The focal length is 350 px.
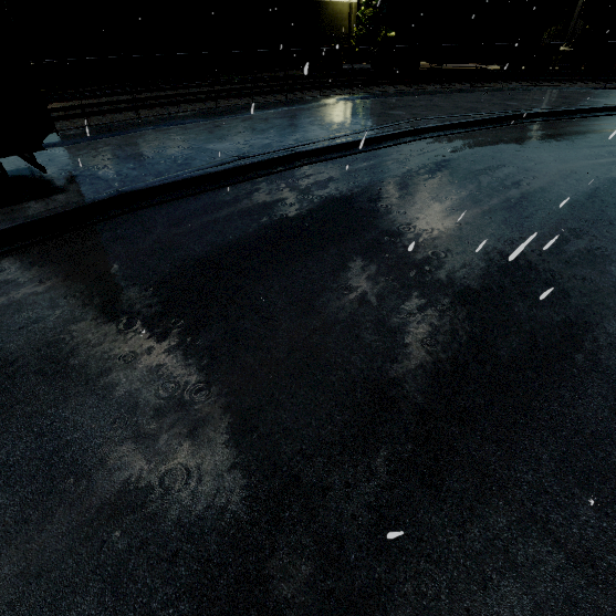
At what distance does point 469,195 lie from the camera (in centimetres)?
818

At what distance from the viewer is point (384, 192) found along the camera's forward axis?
832 centimetres

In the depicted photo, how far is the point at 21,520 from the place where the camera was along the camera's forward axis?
2716 mm

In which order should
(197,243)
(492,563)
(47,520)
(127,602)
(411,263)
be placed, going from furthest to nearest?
(197,243)
(411,263)
(47,520)
(492,563)
(127,602)

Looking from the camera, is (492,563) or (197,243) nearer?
(492,563)

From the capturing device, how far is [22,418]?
346cm

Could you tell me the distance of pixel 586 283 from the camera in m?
5.33

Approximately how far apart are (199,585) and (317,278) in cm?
399

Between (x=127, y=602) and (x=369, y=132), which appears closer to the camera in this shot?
(x=127, y=602)

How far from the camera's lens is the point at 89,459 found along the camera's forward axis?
10.2 ft

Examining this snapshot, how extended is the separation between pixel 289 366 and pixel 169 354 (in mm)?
1440

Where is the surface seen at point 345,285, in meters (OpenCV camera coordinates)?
(0.56, -0.33, 5.30)

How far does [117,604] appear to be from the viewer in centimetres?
231

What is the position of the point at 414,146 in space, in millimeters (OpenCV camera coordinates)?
(3405, -5197, 11577)

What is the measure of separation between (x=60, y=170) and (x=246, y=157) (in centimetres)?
468

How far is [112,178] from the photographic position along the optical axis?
27.7 feet

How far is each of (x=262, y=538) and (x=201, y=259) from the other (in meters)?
4.42

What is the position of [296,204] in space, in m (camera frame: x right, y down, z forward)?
(-0.25, -2.28, 7.82)

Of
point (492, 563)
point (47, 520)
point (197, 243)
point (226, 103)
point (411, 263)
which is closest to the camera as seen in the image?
point (492, 563)

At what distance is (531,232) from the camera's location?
6.66 metres

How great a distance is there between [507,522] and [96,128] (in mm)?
16731

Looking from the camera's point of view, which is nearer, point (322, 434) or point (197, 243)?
point (322, 434)

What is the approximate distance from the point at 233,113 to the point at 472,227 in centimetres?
1316
